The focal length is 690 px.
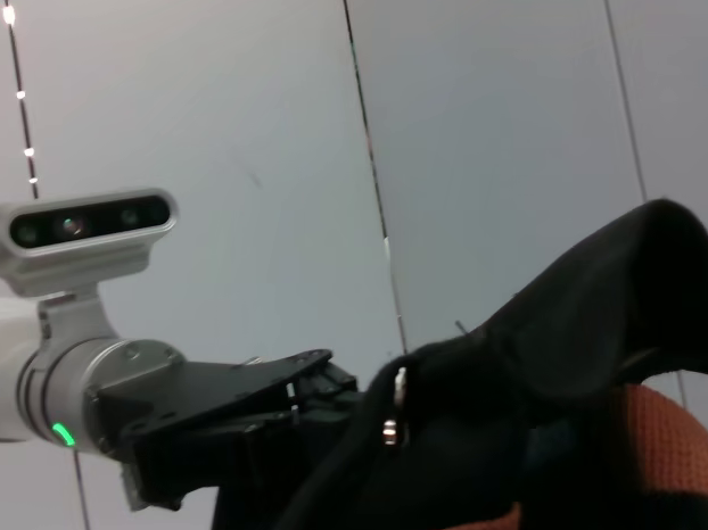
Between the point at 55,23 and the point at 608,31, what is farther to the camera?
the point at 55,23

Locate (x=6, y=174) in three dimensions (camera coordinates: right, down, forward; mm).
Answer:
(-352, -92, 710)

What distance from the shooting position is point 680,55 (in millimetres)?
497

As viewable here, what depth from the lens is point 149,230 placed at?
1.098ft

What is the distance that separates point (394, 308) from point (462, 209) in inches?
7.05

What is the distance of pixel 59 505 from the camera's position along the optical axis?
27.08 inches

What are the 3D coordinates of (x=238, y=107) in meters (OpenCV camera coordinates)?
(-0.131, -0.180, 0.789)

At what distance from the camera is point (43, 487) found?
68.3 cm

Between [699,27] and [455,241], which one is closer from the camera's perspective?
[699,27]

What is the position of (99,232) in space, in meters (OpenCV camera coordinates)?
(-0.115, -0.015, 0.316)

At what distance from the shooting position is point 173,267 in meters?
0.76

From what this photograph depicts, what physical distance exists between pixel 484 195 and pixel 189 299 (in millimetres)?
340

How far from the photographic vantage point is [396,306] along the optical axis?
2.799ft

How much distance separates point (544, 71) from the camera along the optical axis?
60.5 centimetres

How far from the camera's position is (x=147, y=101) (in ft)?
2.48

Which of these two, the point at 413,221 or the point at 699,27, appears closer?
the point at 699,27

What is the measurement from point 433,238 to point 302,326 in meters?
0.18

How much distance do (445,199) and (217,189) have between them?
0.26 metres

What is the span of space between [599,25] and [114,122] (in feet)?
1.61

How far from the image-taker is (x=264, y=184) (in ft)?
2.62
